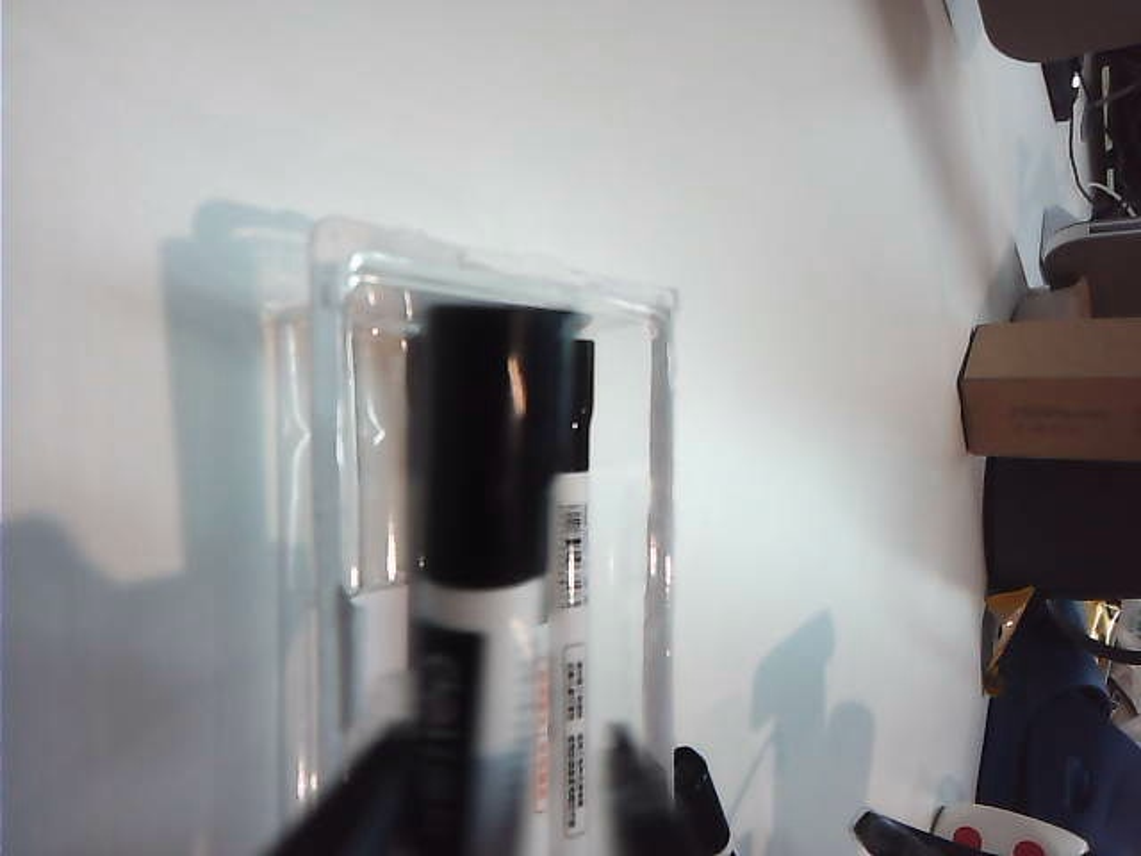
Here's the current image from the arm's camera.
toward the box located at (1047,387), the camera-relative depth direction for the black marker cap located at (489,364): farther
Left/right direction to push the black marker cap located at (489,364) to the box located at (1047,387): right.
